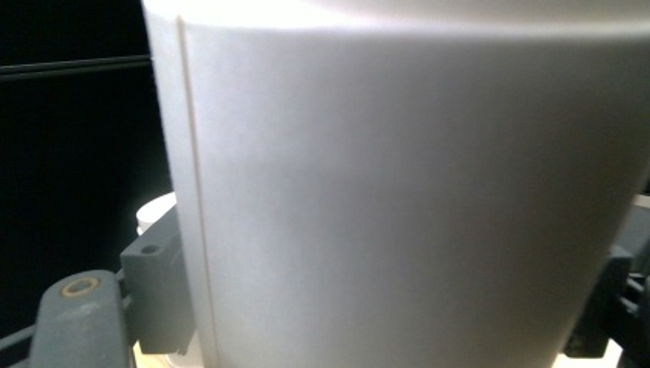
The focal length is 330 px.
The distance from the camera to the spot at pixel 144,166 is 1.335 m.
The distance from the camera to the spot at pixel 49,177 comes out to 1.094 m.
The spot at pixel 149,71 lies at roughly 1.300 m from the camera.
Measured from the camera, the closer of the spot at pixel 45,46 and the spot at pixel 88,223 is the spot at pixel 45,46.
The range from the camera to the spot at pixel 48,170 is 1.090 m.
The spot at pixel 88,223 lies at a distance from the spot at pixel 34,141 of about 0.319 m.
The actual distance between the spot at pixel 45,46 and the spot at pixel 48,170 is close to 0.393 m.
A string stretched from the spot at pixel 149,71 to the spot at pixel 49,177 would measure 0.517 m.
